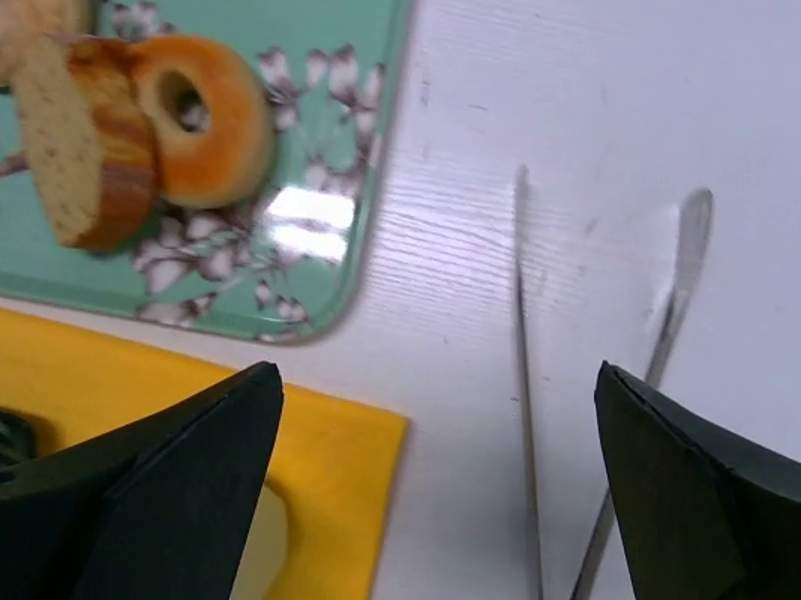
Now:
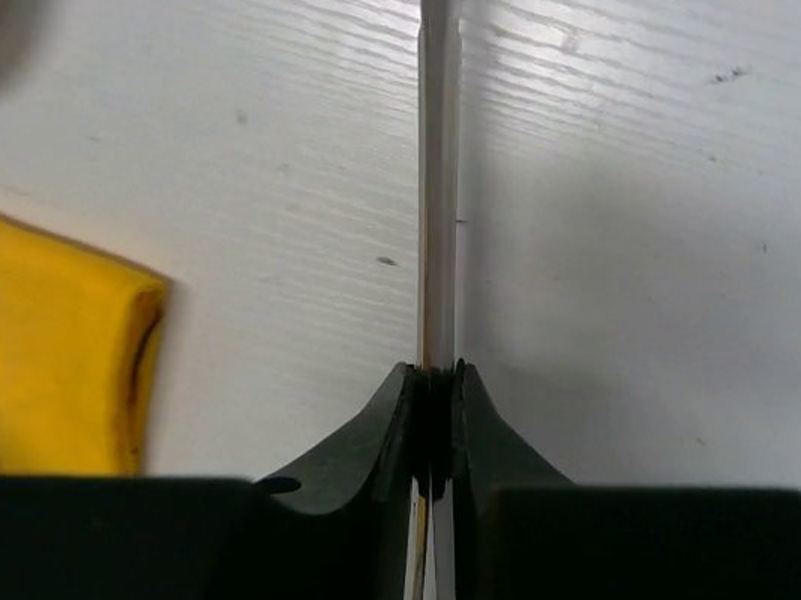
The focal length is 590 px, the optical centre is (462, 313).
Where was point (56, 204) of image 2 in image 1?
[353, 385]
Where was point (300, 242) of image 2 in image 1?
[474, 394]
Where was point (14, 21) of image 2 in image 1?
[345, 306]
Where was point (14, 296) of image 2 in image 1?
[333, 431]
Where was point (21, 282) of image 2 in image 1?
[339, 424]
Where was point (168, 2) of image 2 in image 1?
[416, 295]
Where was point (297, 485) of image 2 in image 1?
on the gripper
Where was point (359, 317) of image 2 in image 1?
[503, 427]
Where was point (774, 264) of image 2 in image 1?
[680, 385]
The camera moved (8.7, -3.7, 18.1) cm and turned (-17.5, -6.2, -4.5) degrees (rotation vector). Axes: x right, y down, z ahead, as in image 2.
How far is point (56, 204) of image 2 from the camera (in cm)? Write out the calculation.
In image 1: (353, 385)
Lens distortion: small
With the camera's turn undone = (353, 385) rotated by (17.5, 6.2, 4.5) degrees = (419, 197)
Parallax in x = 419 − 56 = 363 px
Pixels from centre = 419 − 462 = -43 px
Depth = (focal length × move right − pixels from centre × move ahead) ÷ parallax = (590 × 8.7 − (-43) × 18.1) ÷ 363 = (5133 − (-778.3)) ÷ 363 = 5911.3 ÷ 363 = 16.3 cm
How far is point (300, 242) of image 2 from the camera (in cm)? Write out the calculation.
In image 1: (474, 394)
Lens distortion: small
With the camera's turn undone = (474, 394) rotated by (17.5, 6.2, 4.5) degrees = (540, 216)
Parallax in x = 540 − 300 = 240 px
Pixels from centre = 540 − 462 = 78 px
Depth = (focal length × move right − pixels from centre × move ahead) ÷ parallax = (590 × 8.7 − 78 × 18.1) ÷ 240 = (5133 − 1411.8) ÷ 240 = 3721.2 ÷ 240 = 15.5 cm
